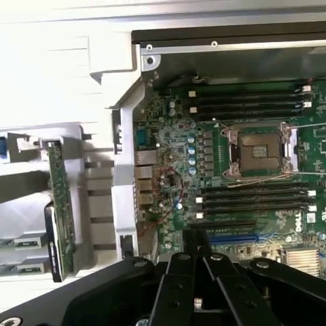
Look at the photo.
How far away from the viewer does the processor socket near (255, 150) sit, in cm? 35 cm
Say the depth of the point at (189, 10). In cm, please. 37 cm
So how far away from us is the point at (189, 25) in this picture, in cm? 37 cm
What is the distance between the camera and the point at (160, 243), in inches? 14 in
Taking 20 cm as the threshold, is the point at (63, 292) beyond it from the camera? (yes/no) No
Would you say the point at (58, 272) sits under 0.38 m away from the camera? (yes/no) Yes
